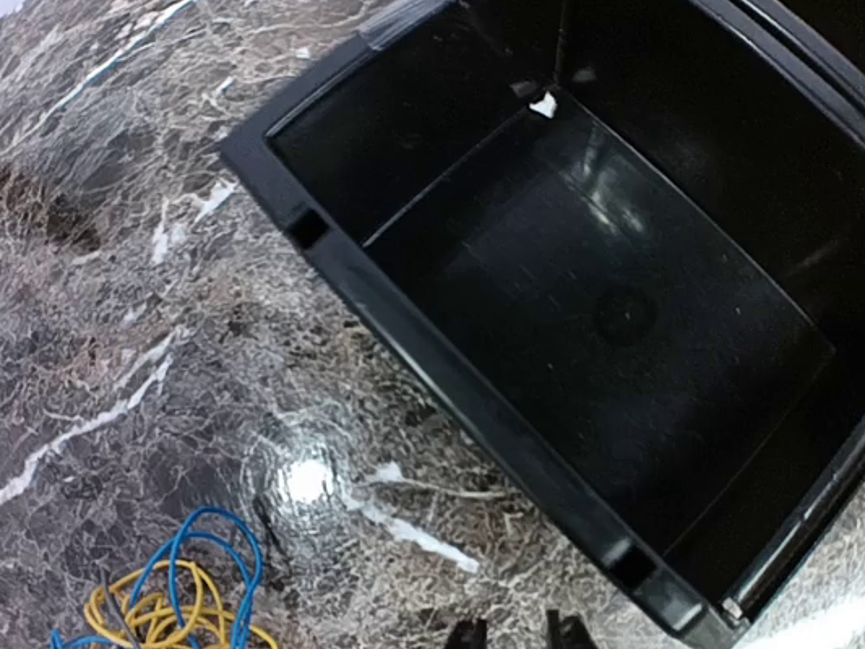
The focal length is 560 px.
If this photo were printed as a transparency, would the marble seen at (185,369) appear on the right or left when viewed face-up?

left

Pushing the black three-compartment tray seen at (669,213) rightward: does that bring it nearer the image centre?

no

